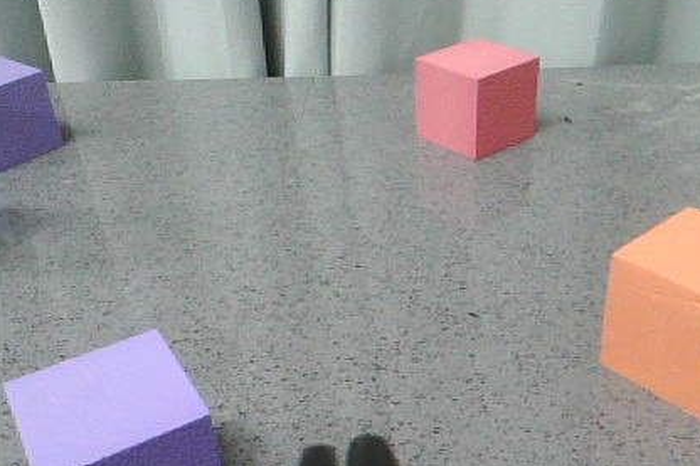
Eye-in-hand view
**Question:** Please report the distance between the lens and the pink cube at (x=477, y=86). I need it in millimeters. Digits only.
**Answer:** 549

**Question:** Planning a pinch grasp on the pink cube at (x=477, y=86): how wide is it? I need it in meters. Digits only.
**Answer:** 0.082

